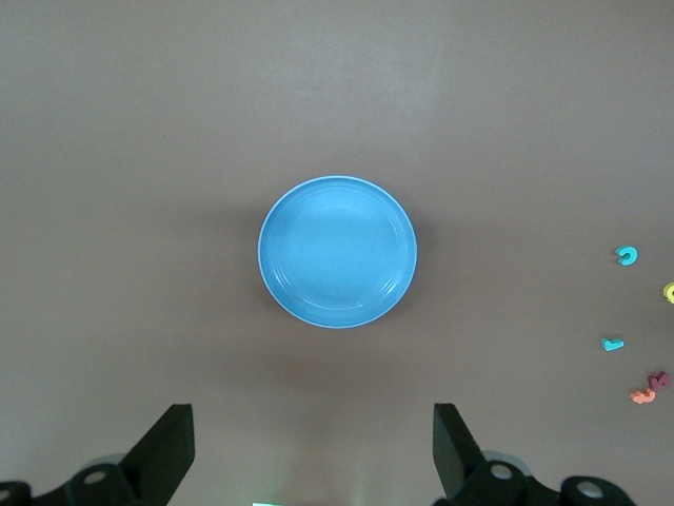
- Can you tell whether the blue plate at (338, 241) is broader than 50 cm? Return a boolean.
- false
